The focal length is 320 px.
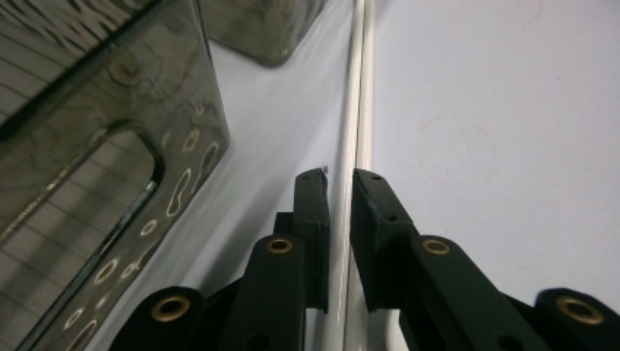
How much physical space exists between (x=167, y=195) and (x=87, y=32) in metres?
0.078

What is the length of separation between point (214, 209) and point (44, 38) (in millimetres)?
119

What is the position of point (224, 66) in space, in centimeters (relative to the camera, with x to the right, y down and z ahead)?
(-4.2, -5.3, 15.5)

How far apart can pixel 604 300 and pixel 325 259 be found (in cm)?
12.1

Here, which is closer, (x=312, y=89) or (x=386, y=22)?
(x=312, y=89)

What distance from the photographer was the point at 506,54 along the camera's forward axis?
6.84 inches

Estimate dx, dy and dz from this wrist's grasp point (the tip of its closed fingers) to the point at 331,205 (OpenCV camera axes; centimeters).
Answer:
(-0.2, 0.4, 0.6)

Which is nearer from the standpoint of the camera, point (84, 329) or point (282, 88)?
point (84, 329)

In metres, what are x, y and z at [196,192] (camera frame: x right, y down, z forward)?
(-0.046, 0.007, 0.128)

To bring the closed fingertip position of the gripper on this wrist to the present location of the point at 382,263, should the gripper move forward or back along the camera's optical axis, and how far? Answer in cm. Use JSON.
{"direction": "back", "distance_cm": 3.9}

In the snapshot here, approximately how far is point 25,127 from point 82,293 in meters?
0.056

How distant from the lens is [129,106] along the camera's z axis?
71mm

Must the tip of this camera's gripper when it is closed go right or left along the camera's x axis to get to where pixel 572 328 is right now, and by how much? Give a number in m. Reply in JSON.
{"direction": "right", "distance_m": 0.032}

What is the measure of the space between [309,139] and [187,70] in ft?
0.223

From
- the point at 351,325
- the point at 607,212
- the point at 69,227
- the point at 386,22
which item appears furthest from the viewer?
the point at 386,22

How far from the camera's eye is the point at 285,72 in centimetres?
15.7

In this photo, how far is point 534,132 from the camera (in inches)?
6.13

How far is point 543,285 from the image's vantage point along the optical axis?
0.124 m

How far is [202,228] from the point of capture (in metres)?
0.125

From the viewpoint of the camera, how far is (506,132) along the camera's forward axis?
0.154 m

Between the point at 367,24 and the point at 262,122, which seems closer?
the point at 262,122

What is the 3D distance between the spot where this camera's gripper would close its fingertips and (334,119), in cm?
4.9

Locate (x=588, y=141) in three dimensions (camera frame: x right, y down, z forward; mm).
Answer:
(138, -17, 156)

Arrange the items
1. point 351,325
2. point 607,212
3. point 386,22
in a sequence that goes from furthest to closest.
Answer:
1. point 386,22
2. point 607,212
3. point 351,325

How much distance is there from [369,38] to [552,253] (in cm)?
13.2

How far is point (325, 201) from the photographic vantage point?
0.280 ft

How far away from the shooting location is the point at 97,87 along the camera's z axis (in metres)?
0.061
